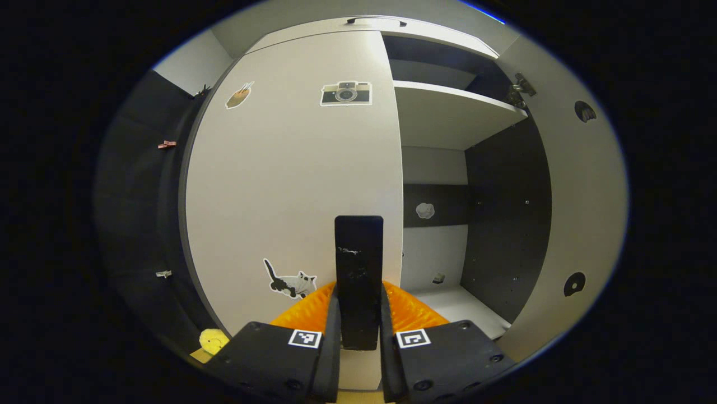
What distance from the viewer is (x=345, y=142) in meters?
0.15

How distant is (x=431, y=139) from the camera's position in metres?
0.38

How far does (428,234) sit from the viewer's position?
1.477ft

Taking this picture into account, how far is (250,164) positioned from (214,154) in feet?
0.21

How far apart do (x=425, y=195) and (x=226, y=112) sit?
0.46 meters

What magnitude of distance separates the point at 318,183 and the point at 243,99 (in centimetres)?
16.6

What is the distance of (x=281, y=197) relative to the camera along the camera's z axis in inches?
5.76

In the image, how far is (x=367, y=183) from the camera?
145 mm

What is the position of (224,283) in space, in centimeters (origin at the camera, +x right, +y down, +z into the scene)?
(-16.2, 10.4, 14.8)

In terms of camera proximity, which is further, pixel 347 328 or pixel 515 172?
pixel 515 172

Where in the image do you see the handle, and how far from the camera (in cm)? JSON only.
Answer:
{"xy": [358, 264], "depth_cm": 11.2}

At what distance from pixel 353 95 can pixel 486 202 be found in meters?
0.38

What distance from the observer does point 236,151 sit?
0.15 meters

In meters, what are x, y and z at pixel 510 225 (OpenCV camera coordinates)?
(0.285, 0.044, 0.259)

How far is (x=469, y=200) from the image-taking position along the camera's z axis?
1.415 ft

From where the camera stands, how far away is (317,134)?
0.15 m

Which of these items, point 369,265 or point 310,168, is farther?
point 310,168

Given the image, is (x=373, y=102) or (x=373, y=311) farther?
(x=373, y=102)
